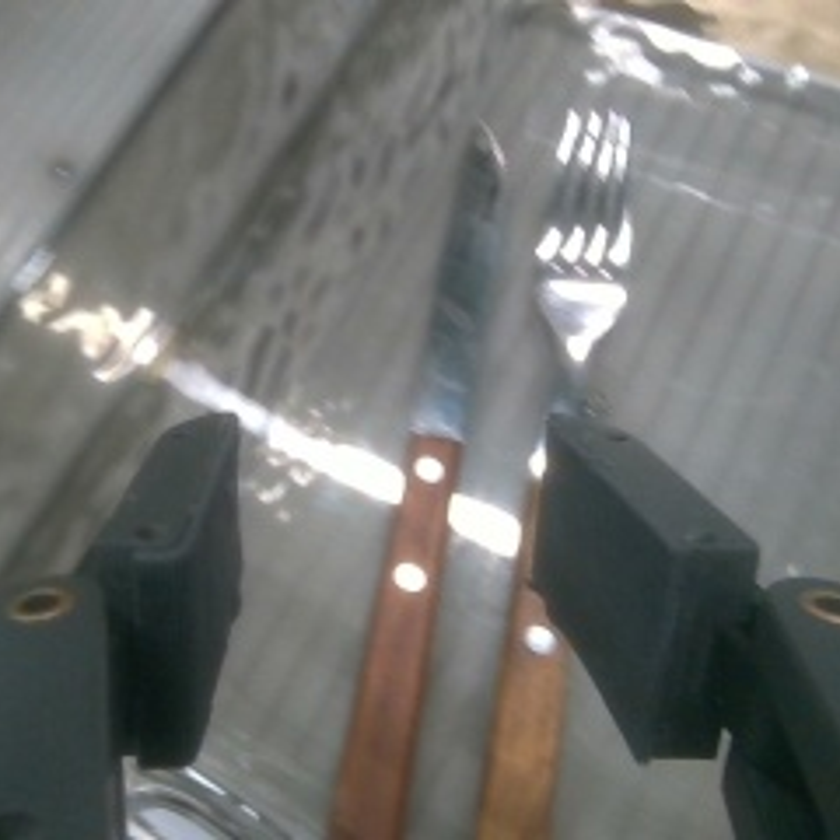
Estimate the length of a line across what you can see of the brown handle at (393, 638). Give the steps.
Real span: about 1.4 cm
Edge pixels: (371, 635), (430, 645)
Span in the image = sqrt((430 - 371)^2 + (645 - 635)^2) = 60 px
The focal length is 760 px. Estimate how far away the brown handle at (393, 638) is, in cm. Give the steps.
Distance = focal length * real span / span in the image = 760 * 1.4 / 60 = 17.7 cm
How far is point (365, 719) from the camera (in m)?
0.179
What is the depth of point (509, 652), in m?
0.182
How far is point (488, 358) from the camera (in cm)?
20.9
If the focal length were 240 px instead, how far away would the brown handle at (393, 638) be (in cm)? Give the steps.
Distance = focal length * real span / span in the image = 240 * 1.4 / 60 = 5.6 cm
